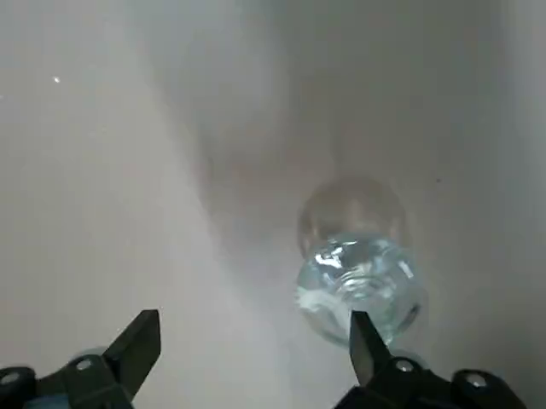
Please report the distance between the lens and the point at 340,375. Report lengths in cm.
28.1 cm

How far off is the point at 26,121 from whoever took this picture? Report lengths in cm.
25.5 cm

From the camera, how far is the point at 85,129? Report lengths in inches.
9.9 in

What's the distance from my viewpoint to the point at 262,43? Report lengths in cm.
22.4 cm

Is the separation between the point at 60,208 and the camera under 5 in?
nope

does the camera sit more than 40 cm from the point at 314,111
nope

